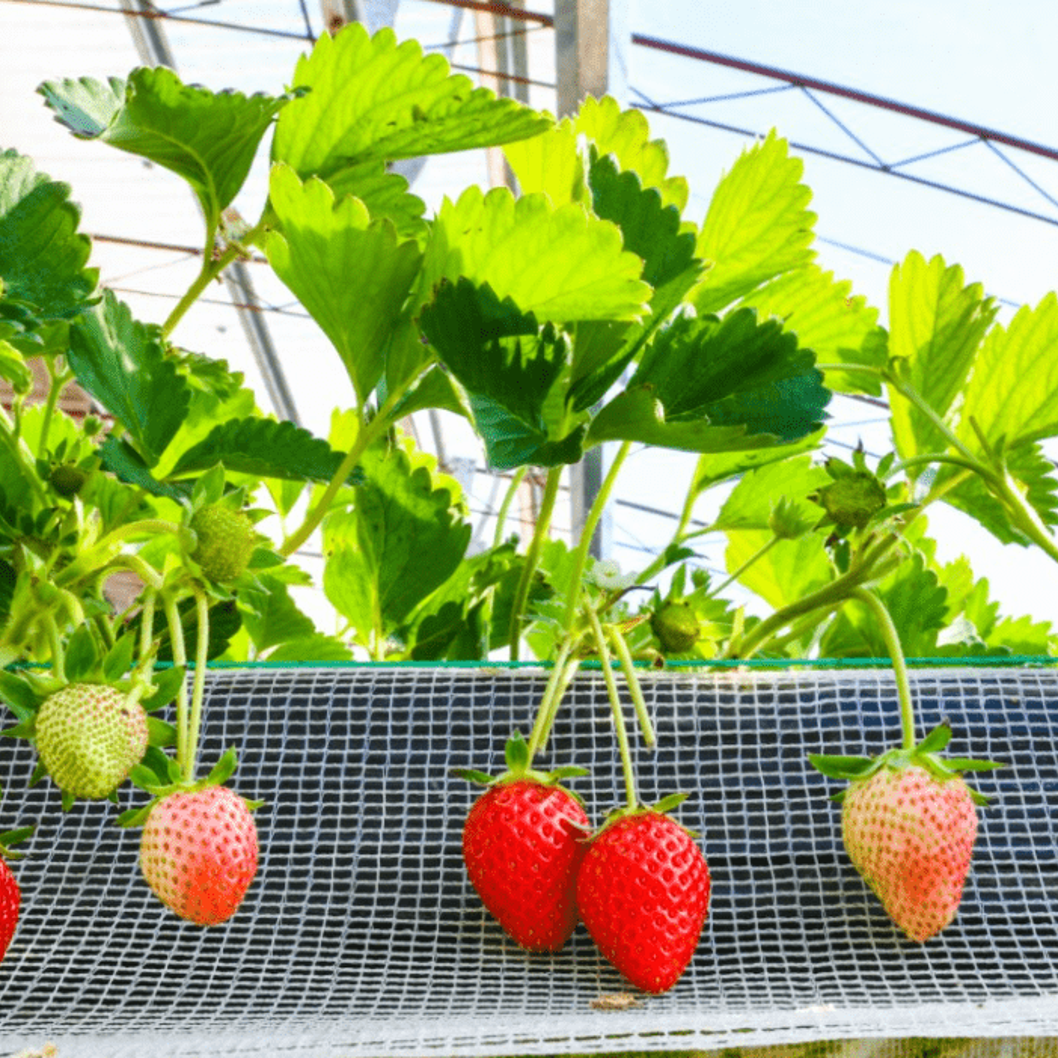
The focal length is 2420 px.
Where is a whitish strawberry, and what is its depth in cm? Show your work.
Position in the image: (911, 829)
Endpoints: (895, 751), (930, 936)
Span in the image = √((930 - 895)² + (936 - 751)²) = 188 px
Physical span ≈ 4.2 cm
Depth = focal length · physical span / span in the image = 2420 · 4.2 / 188 = 54.1 cm
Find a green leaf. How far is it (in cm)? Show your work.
Position in the image: (386, 107)
Endpoints: (282, 113), (541, 113)
Span in the image = 541 - 282 = 259 px
Physical span ≈ 6.5 cm
Depth = focal length · physical span / span in the image = 2420 · 6.5 / 259 = 60.7 cm
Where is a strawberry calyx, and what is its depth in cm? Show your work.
Position in the image: (903, 761)
Endpoints: (810, 763), (1006, 764)
Span in the image = √((1006 - 810)² + (764 - 763)²) = 196 px
Physical span ≈ 4.4 cm
Depth = focal length · physical span / span in the image = 2420 · 4.4 / 196 = 54.3 cm
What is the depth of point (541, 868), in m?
0.541
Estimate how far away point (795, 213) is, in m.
0.622
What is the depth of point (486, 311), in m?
0.563
